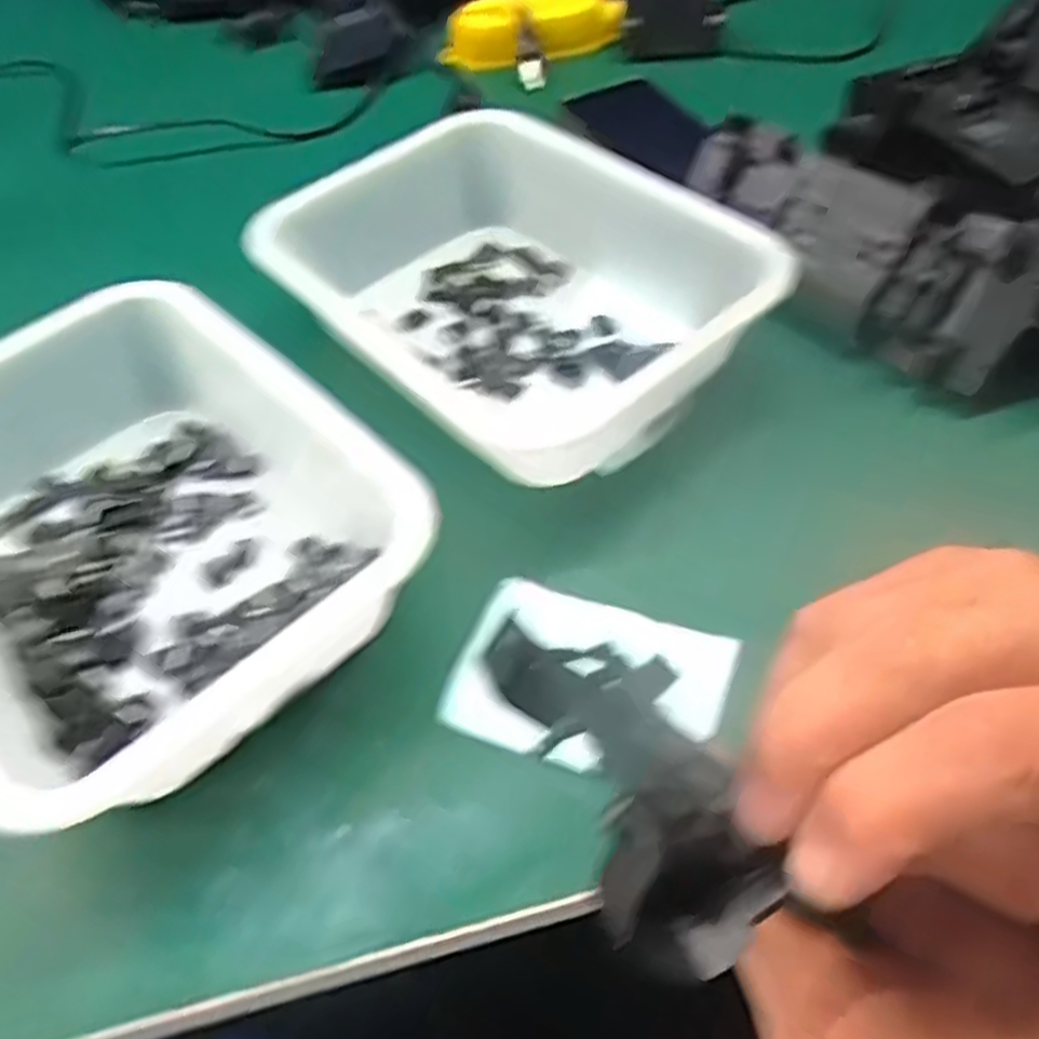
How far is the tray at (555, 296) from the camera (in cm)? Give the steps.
Edge pixels: (352, 163), (664, 437)
Physical size ≈ 22.2 cm
Size in the image = √((664 - 352)² + (437 - 163)²) = 415 px
Focal length ≈ 860 px
Depth = focal length · physical size / size in the image = 860 · 22.2 / 415 = 46.0 cm
